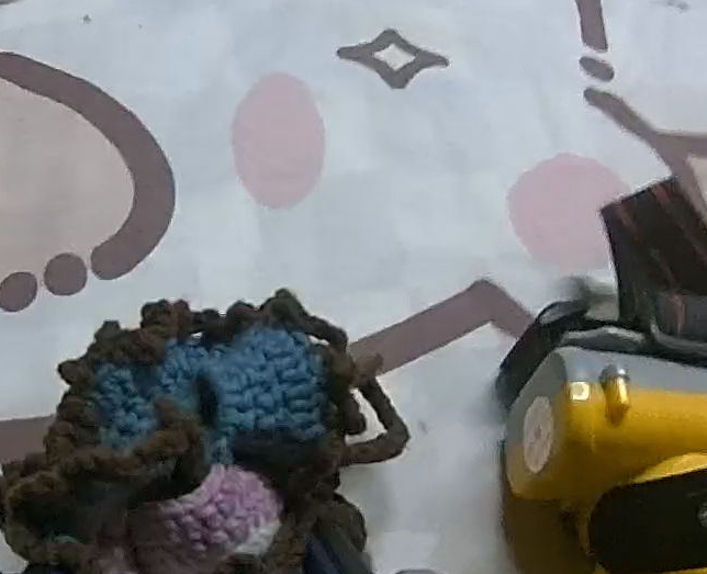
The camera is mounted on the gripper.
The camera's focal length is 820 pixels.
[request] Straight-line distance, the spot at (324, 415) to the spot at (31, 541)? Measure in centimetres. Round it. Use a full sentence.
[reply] The spot at (31, 541) lies at a distance from the spot at (324, 415) of about 5 cm.
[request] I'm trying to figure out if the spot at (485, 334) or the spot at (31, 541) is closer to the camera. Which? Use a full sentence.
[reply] Of the spot at (485, 334) and the spot at (31, 541), nearest the camera position is the spot at (31, 541).
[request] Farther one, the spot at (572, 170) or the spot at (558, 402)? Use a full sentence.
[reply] Between the spot at (572, 170) and the spot at (558, 402), the more distant from the lens is the spot at (572, 170).
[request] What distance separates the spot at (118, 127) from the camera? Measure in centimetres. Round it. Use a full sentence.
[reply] The spot at (118, 127) lies at roughly 24 cm from the camera.
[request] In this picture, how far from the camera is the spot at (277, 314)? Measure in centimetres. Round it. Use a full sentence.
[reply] From where the picture was taken, the spot at (277, 314) is about 15 cm away.
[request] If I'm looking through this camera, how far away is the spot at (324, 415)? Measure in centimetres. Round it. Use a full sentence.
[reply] In camera coordinates, the spot at (324, 415) has a depth of 14 cm.
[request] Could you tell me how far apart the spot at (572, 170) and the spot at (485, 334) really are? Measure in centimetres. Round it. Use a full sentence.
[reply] The spot at (485, 334) lies at a distance from the spot at (572, 170) of about 7 cm.
